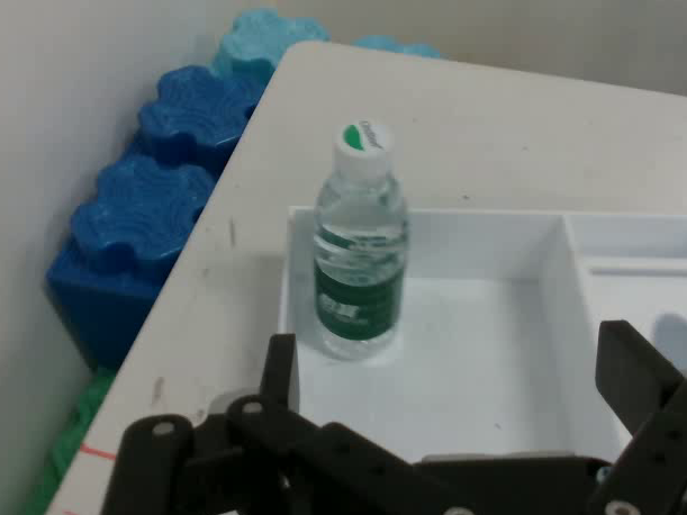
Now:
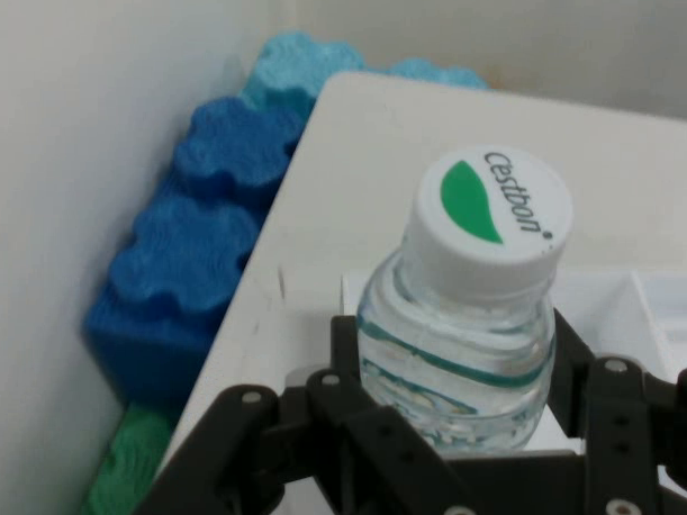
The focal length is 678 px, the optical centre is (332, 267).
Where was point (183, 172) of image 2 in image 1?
[147, 134]
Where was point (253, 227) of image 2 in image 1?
[210, 183]
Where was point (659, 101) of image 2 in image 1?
[626, 83]
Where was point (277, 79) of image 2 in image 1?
[243, 51]
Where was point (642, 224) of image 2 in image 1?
[584, 179]
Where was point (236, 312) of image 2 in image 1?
[188, 257]
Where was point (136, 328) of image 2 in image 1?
[96, 280]
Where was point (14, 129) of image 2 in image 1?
out of view
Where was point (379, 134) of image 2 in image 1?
[336, 97]
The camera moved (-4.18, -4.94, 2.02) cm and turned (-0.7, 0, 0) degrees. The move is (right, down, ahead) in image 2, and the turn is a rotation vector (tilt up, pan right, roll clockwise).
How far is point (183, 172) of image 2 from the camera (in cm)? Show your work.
Match in image 1: (147, 134)
Lens distortion: small
With the camera's turn undone = (147, 134) rotated by (0.7, 0, 0) degrees = (147, 125)
Disparity in y = 125 - 172 = -47 px
Pixels from centre = 125 - 267 = -142 px
Depth = (focal length * move down - pixels from centre * move ahead) / disparity = (678 * (-4.94) - (-142) * 2.02) / (-47) = (-3349.32 - (-286.84)) / (-47) = -3062.48 / (-47) = 65.2 cm
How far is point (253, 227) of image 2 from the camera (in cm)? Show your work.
Match in image 1: (210, 183)
Lens distortion: small
With the camera's turn undone = (210, 183) rotated by (0.7, 0, 0) degrees = (210, 175)
Disparity in y = 175 - 227 = -52 px
Pixels from centre = 175 - 267 = -92 px
Depth = (focal length * move down - pixels from centre * move ahead) / disparity = (678 * (-4.94) - (-92) * 2.02) / (-52) = (-3349.32 - (-185.84)) / (-52) = -3163.48 / (-52) = 60.8 cm
